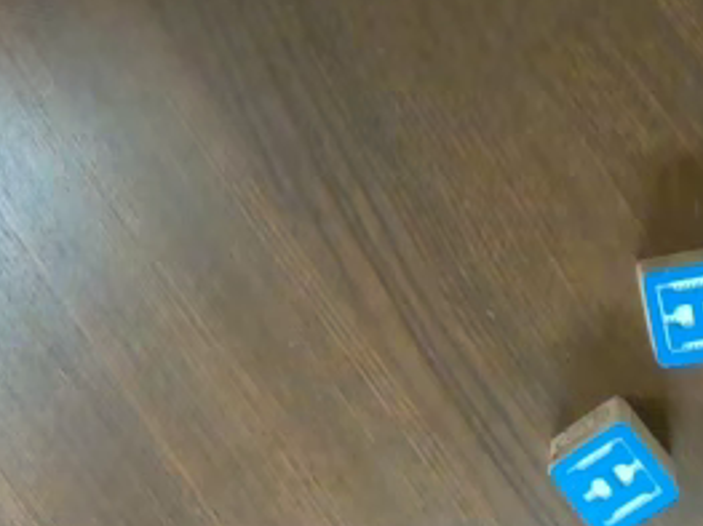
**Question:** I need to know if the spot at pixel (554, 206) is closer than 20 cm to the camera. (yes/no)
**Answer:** No.

